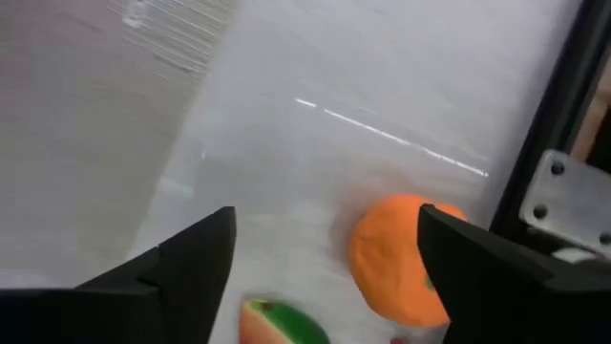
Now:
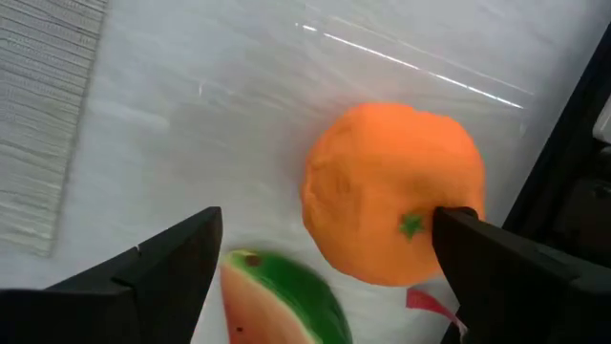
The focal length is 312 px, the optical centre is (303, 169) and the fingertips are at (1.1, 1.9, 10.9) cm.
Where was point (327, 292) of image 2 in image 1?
[324, 338]
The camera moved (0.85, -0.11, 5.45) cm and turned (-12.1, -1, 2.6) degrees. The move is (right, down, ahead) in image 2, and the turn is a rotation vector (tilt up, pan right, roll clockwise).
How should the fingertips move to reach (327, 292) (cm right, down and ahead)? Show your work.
Same point in image 1: (324, 338)
Lens distortion: small
Without the rotation = (324, 338) rotated by (12.1, 1, -2.6) degrees = (333, 260)
Disparity in y = 260 - 292 = -32 px
Pixels from centre = 260 - 169 = 91 px
Depth = (focal length · move down - pixels from centre · move ahead) / disparity = (312 · (-0.11) - 91 · 5.45) / (-32) = (-34.32 - 495.95) / (-32) = -530.27 / (-32) = 16.6 cm
Right of the camera = (x - centre x) · depth / focal length = (327 - 303) · 16.6 / 312 = 1.3 cm
Down from the camera = (y - centre y) · depth / focal length = (292 - 169) · 16.6 / 312 = 6.5 cm
Offset = (right, down, depth) - fingertips = (1.3, 6.5, 16.6) - (1.1, 1.9, 10.9) = (0.2, 4.6, 5.7) cm
Would closing now pinch that exact spot? no
